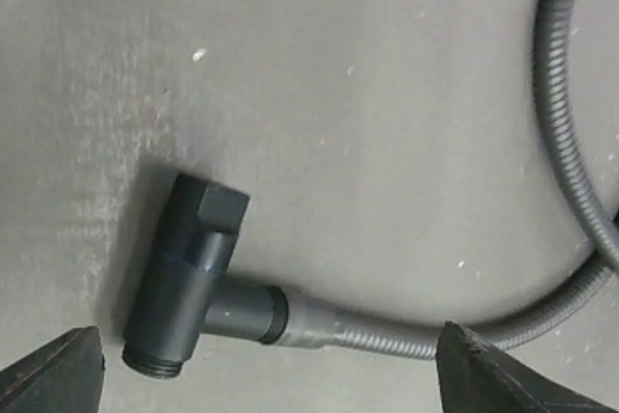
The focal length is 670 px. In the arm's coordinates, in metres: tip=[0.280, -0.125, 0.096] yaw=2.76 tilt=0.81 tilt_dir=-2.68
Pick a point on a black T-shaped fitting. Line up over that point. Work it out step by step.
Black T-shaped fitting: pixel (188, 277)
Going straight down, the gripper lands at: (122, 257)
Error right in the picture ≈ 0.013 m
Error up in the picture ≈ -0.003 m
Picture right, in the arm's axes = (cos(yaw), sin(yaw)) = (cos(2.76), sin(2.76)) = (-0.928, 0.372)
Picture up, in the arm's axes = (-sin(yaw), cos(yaw)) = (-0.372, -0.928)
Move = error right * picture right + error up * picture up = 0.013 * (-0.928, 0.372) + (-0.003) * (-0.372, -0.928) = (-0.011, 0.008) m
Target = tip + move = (0.280, -0.125) + (-0.011, 0.008) = (0.269, -0.117) m
Distance to move = sqrt((-0.011)^2 + 0.008^2) = 0.014 m
Lined up before the move (within 0.02 m)? 0.014 < 0.02, so yes
